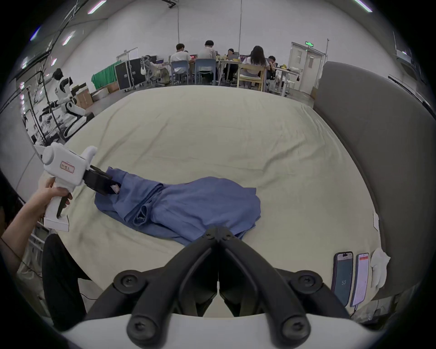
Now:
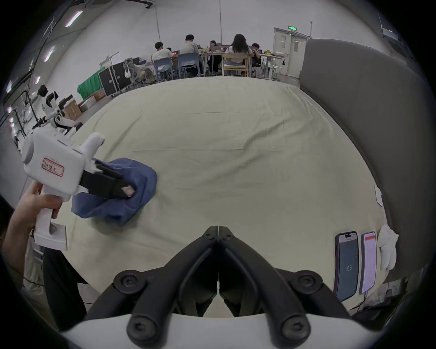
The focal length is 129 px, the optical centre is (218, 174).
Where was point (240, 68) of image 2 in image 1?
[255, 80]
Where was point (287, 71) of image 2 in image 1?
[300, 86]
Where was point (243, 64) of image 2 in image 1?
[258, 76]
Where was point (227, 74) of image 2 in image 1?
[241, 84]
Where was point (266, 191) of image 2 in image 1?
[281, 211]
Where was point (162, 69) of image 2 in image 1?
[178, 71]
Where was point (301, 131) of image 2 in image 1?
[313, 155]
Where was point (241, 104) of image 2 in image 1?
[260, 122]
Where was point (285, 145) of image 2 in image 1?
[299, 169]
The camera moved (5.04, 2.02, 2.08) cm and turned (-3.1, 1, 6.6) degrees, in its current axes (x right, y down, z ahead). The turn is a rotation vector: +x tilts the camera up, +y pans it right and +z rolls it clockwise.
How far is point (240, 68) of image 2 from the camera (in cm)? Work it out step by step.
In image 1: (255, 80)
Lens distortion: too large to triangulate
Depth by eye: about 208.5 cm
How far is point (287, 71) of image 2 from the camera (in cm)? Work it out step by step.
In image 1: (300, 86)
Lens distortion: too large to triangulate
Depth by eye: about 398.2 cm
